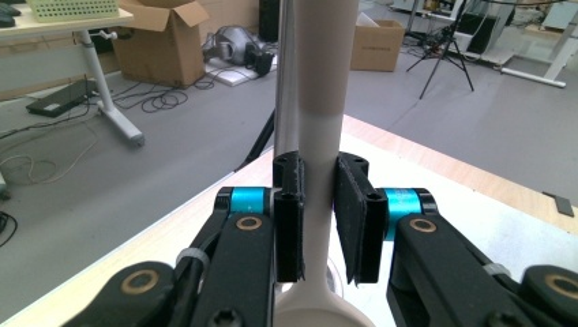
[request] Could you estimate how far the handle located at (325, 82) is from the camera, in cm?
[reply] 8.5 centimeters
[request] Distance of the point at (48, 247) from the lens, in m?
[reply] 1.062 meters
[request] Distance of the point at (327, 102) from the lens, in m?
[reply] 0.089 meters
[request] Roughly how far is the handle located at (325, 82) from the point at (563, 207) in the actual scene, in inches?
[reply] 23.8 inches
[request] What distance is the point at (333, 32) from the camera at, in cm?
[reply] 7.8 centimeters
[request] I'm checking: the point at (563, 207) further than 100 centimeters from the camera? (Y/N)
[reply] N
